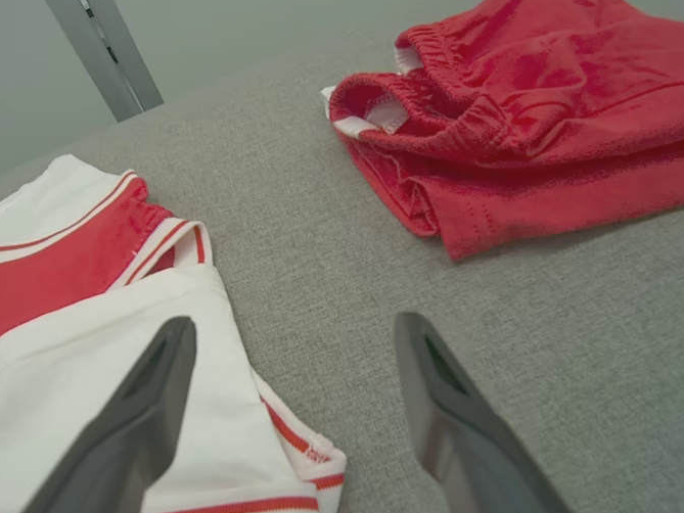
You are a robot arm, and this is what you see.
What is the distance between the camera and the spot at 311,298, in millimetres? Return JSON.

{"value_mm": 212}

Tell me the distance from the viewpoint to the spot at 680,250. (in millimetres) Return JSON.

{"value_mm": 198}

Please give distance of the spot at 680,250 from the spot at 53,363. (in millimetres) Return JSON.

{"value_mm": 241}

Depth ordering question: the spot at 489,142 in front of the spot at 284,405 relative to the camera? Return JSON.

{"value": false}

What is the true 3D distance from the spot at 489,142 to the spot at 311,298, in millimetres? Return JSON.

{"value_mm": 90}

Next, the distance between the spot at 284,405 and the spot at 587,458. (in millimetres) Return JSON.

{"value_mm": 94}

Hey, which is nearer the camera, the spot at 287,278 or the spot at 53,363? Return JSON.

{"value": "spot at 53,363"}

